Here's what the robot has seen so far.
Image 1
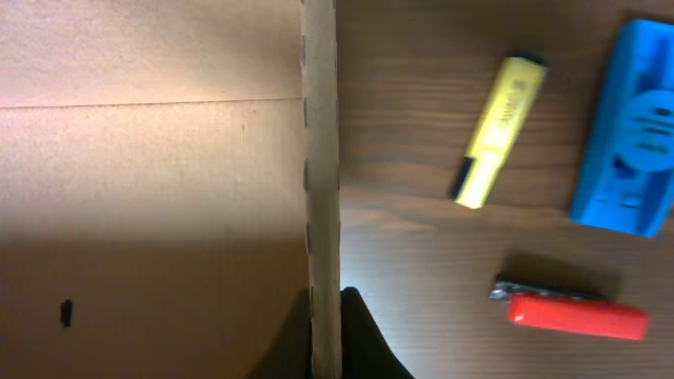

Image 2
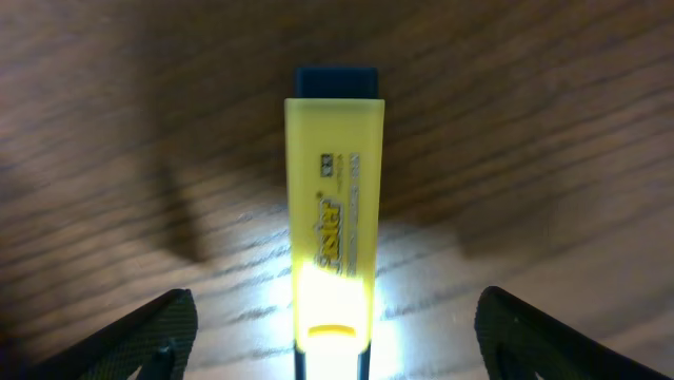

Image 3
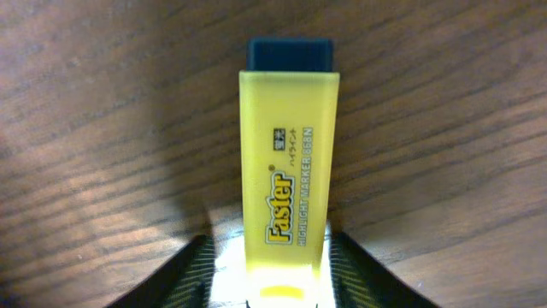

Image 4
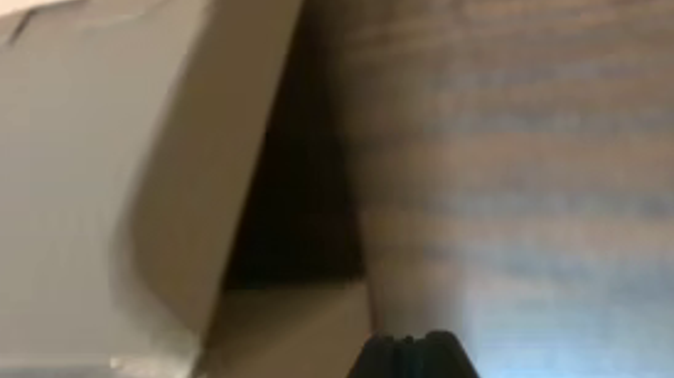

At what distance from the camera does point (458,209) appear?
243 millimeters.

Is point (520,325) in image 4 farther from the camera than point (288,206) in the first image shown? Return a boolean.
True

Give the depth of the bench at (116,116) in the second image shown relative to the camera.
100 millimeters.

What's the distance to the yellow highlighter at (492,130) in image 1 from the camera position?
239 millimeters.

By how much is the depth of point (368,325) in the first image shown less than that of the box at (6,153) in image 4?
166 millimeters.

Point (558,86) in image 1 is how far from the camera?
249 millimeters.

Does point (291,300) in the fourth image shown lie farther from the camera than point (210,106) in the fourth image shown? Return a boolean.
True

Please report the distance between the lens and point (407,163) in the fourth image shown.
249 millimeters.

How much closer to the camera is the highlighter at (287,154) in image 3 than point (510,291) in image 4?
168 millimeters.

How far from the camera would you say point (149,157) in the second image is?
103 millimeters.

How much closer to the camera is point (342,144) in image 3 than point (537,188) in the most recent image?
146 millimeters.

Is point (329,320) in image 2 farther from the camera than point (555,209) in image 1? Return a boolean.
False

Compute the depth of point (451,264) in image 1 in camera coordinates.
266 millimeters.

